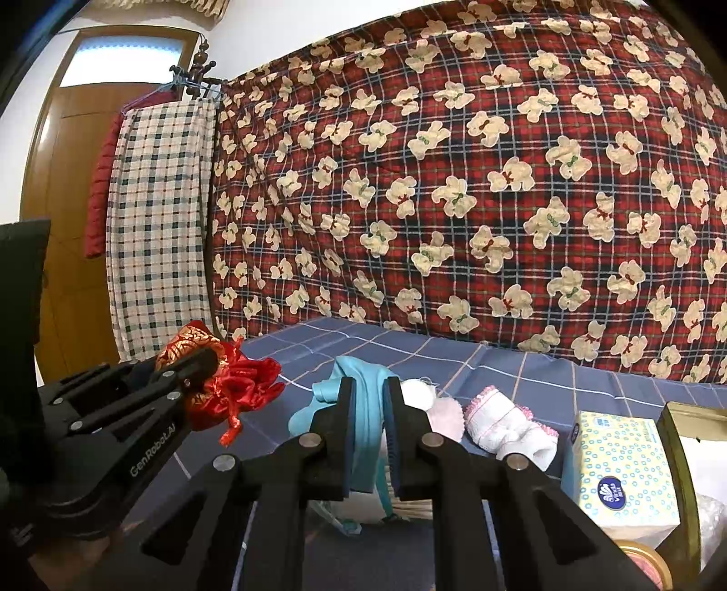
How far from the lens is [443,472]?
63 mm

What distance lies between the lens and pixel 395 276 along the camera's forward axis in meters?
0.52

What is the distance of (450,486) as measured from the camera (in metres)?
0.06

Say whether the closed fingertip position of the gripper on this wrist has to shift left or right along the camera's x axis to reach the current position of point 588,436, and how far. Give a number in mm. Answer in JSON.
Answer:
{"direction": "right", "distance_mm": 172}

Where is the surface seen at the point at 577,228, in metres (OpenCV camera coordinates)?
(0.319, -0.128, 0.321)

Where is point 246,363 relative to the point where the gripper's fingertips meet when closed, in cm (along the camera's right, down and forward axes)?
(-6.4, -1.0, 0.6)

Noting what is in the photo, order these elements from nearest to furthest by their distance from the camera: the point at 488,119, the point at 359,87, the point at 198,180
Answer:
the point at 488,119 < the point at 359,87 < the point at 198,180

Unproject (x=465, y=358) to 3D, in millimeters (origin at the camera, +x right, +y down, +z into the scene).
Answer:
(155, 72, 418)

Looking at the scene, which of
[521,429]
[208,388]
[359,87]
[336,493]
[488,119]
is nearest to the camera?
[336,493]

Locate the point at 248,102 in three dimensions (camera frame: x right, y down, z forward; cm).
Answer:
(-36.9, -65.8, 62.9)

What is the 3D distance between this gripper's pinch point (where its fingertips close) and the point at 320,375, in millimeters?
262

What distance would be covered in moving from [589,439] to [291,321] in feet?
2.34

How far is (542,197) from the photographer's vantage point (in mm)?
335

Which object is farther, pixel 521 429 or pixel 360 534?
pixel 521 429

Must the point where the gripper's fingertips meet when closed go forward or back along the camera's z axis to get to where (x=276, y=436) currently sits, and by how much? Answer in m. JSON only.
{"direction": "forward", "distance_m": 0.121}

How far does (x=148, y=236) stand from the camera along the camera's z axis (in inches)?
26.90

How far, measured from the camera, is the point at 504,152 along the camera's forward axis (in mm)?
345

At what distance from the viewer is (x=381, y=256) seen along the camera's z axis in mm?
517

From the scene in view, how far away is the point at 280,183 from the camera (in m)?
0.60

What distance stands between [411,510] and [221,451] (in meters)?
0.18

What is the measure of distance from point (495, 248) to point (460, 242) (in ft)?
0.20

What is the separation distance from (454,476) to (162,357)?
16.5cm

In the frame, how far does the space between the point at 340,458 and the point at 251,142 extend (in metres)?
0.84

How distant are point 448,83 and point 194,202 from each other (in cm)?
82.3

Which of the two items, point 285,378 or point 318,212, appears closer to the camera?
point 285,378

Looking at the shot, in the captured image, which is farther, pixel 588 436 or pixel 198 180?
pixel 198 180

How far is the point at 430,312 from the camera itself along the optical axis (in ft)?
1.66
